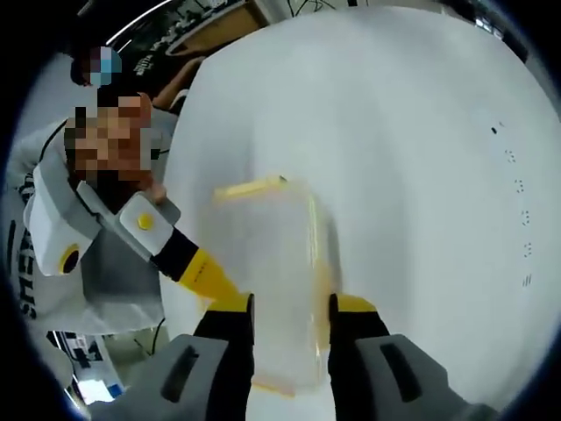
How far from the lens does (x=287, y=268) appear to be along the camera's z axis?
0.195 metres

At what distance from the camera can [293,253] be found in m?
0.195

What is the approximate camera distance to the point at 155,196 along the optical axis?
0.093 m

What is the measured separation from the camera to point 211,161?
27.2 cm

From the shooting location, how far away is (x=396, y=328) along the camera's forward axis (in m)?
0.140

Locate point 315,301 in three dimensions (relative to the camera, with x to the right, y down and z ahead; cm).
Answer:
(2.8, 9.1, 17.8)

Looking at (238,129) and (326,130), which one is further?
(238,129)

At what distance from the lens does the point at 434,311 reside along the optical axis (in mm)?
127

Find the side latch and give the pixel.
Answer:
[323,273]

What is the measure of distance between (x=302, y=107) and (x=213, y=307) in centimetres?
24.9

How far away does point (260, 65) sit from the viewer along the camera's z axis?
0.939ft

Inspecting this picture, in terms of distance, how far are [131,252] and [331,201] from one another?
359mm

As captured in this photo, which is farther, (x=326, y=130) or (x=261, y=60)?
(x=261, y=60)

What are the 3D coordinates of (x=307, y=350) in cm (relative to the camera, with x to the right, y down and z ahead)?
(2.1, 15.5, 16.9)

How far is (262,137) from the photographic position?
24.0 centimetres

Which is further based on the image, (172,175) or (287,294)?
(172,175)

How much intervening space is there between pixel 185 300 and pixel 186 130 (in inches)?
13.30

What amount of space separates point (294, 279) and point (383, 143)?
180 millimetres
